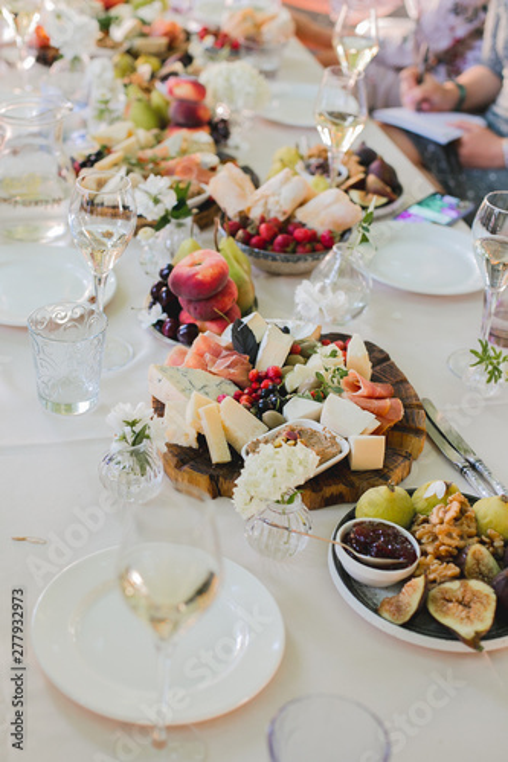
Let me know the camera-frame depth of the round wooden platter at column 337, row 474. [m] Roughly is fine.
Roughly 1.43 meters.

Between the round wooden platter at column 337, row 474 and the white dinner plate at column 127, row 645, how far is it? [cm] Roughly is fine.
Roughly 34 centimeters.

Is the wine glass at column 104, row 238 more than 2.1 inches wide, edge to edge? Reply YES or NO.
YES.

